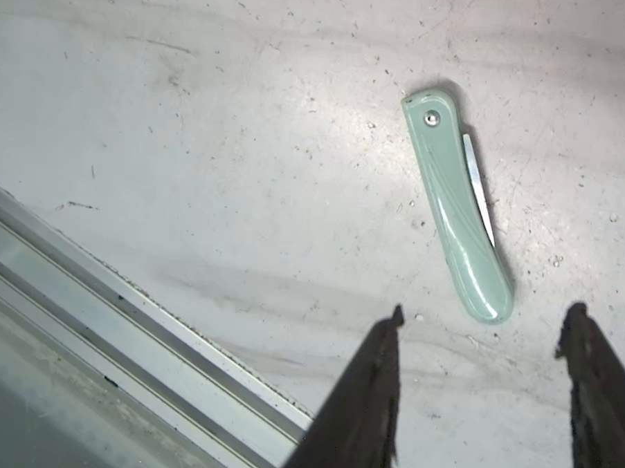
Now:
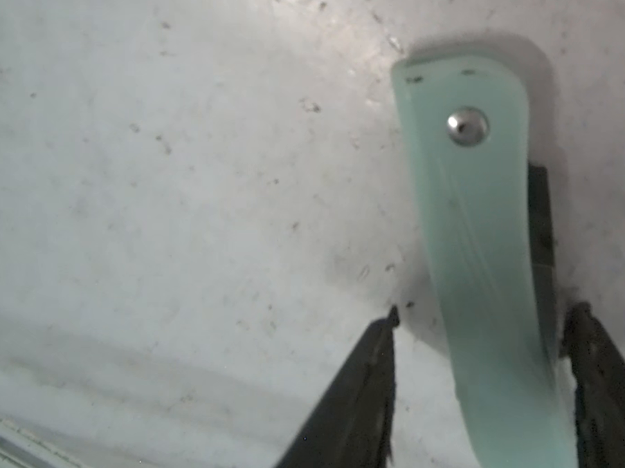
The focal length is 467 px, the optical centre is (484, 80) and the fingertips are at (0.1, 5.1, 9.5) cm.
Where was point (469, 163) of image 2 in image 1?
[435, 134]
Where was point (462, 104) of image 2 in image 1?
[428, 109]
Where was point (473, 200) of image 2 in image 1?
[439, 152]
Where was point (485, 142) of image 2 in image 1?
[440, 124]
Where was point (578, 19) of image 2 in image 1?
[472, 71]
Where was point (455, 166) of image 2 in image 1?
[429, 136]
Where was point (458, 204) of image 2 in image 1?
[433, 154]
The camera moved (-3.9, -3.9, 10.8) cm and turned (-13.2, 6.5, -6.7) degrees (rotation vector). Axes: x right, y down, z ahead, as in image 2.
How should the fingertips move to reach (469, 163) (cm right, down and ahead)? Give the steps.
Match in image 1: (435, 134)
Lens distortion: small
Without the rotation = (435, 134) rotated by (13.2, -6.5, 6.7) degrees = (381, 17)
Shift in y = 17 - 163 = -146 px
Pixels from centre = 17 - 80 = -63 px
Depth = (focal length * move down - pixels from centre * move ahead) / shift = (467 * (-3.9) - (-63) * 10.8) / (-146) = (-1821.3 - (-680.4)) / (-146) = -1140.9 / (-146) = 7.8 cm
Right of the camera = (x - centre x) * depth / focal length = (469 - 484) * 7.8 / 467 = -0.3 cm
Down from the camera = (y - centre y) * depth / focal length = (163 - 80) * 7.8 / 467 = 1.4 cm
From the fingertips = (right, down, depth) - fingertips = (-0.3, 1.4, 7.8) - (0.1, 5.1, 9.5) = (-0.4, -3.7, -1.7) cm
Between the fingers? no
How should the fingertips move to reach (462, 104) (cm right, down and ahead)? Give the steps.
Match in image 1: (428, 109)
Lens distortion: small
Without the rotation = (428, 109) rotated by (13.2, -6.5, 6.7) degrees = (375, -10)
Shift in y = -10 - 104 = -114 px
Pixels from centre = -10 - 80 = -90 px
Depth = (focal length * move down - pixels from centre * move ahead) / shift = (467 * (-3.9) - (-90) * 10.8) / (-114) = (-1821.3 - (-972)) / (-114) = -849.3 / (-114) = 7.4 cm
Right of the camera = (x - centre x) * depth / focal length = (462 - 484) * 7.4 / 467 = -0.3 cm
Down from the camera = (y - centre y) * depth / focal length = (104 - 80) * 7.4 / 467 = 0.4 cm
From the fingertips = (right, down, depth) - fingertips = (-0.3, 0.4, 7.4) - (0.1, 5.1, 9.5) = (-0.4, -4.7, -2.1) cm
Between the fingers? no
